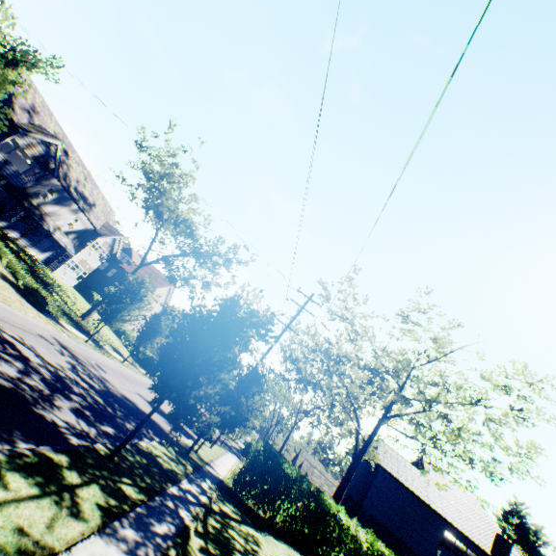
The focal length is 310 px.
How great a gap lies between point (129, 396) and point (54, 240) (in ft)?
83.7

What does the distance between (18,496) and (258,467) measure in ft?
51.0

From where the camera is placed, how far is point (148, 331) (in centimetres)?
2905

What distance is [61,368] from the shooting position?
12594 mm

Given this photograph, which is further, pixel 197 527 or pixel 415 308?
pixel 415 308

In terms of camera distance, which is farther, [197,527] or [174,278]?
[174,278]

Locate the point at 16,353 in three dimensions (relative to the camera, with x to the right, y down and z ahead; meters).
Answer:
(-8.68, 2.49, 10.21)

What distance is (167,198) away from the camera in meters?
31.6

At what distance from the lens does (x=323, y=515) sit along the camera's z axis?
17.5 m

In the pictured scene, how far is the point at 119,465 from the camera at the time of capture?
344 inches

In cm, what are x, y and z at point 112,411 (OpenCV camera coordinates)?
(-699, 562, 1305)

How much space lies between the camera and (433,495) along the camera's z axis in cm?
2743

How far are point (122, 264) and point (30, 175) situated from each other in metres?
24.1

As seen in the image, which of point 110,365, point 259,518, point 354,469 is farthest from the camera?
point 110,365

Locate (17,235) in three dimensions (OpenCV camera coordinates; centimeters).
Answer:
(-2633, -430, 3071)

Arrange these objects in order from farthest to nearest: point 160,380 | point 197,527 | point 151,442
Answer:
point 151,442
point 197,527
point 160,380

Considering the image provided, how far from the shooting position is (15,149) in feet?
82.4

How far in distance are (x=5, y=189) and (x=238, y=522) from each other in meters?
31.3

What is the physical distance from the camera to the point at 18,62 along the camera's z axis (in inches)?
369

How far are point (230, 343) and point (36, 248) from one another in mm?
35248

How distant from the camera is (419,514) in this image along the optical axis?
85.4 ft

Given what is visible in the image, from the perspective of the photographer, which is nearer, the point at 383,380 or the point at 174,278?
the point at 383,380

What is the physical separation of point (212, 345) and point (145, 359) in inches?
1406
